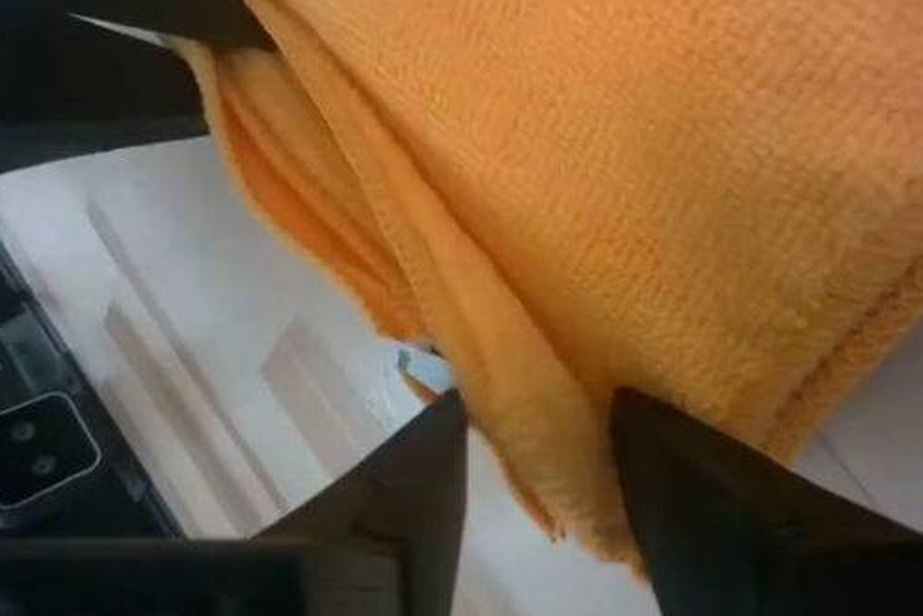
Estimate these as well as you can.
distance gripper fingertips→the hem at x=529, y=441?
Approx. 9 mm.

